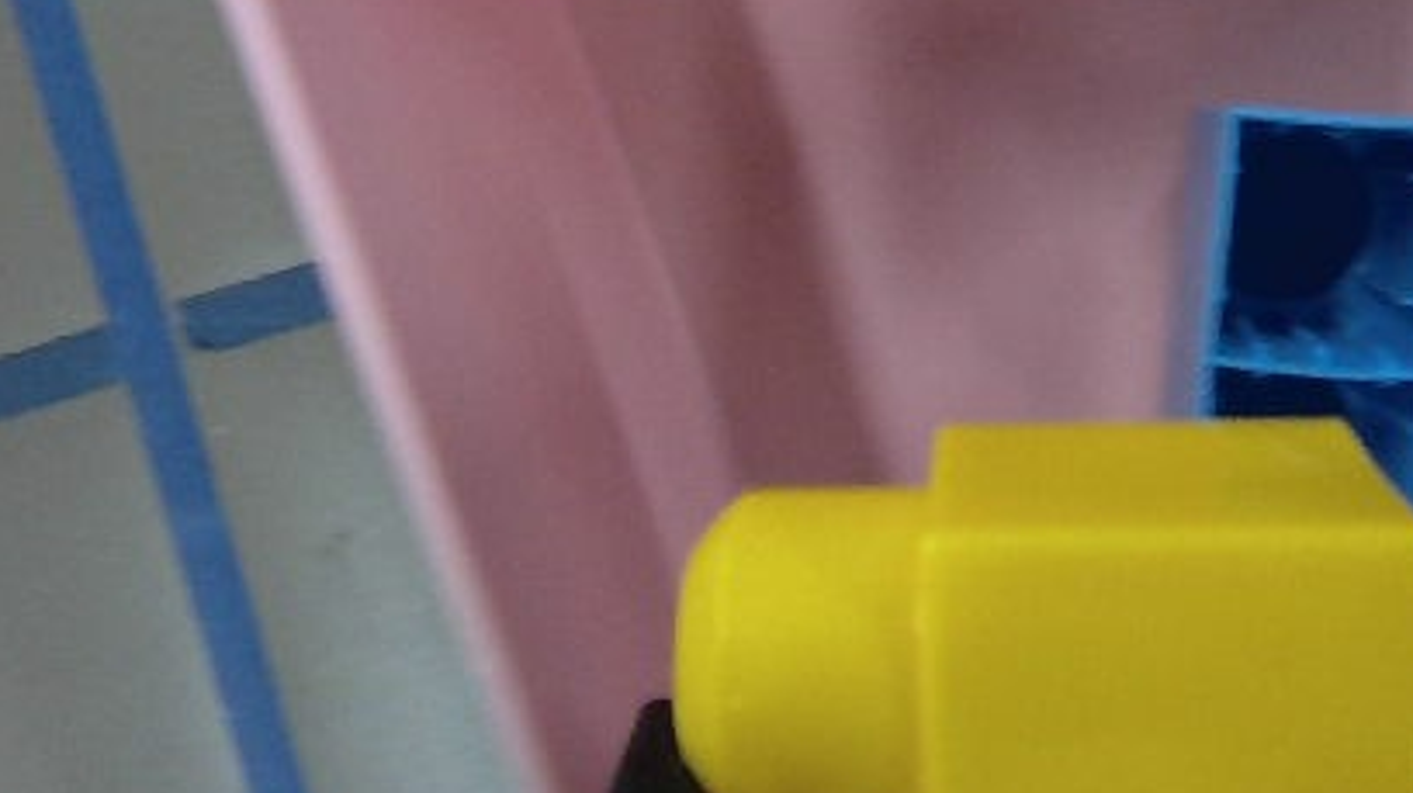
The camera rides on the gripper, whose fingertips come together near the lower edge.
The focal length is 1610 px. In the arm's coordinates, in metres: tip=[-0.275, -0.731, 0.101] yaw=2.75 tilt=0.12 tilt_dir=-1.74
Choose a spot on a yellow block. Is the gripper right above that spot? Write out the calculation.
Yellow block: pixel (1130, 676)
Spot straight below the gripper: (1041, 755)
Offset right in the picture ~ 0.006 m
Offset up in the picture ~ 0.018 m
Picture right, in the arm's axes = (cos(yaw), sin(yaw)) = (cos(2.75), sin(2.75)) = (-0.924, 0.382)
Picture up, in the arm's axes = (-sin(yaw), cos(yaw)) = (-0.382, -0.924)
Move = offset right * picture right + offset up * picture up = 0.006 * (-0.924, 0.382) + 0.018 * (-0.382, -0.924) = (-0.012, -0.014) m
Target = tip + move = (-0.275, -0.731) + (-0.012, -0.014) = (-0.287, -0.745) m
Length of the move = sqrt((-0.012)**2 + (-0.014)**2) = 0.018 m
Lined up (within 0.02 m)? 0.018 < 0.02, so yes
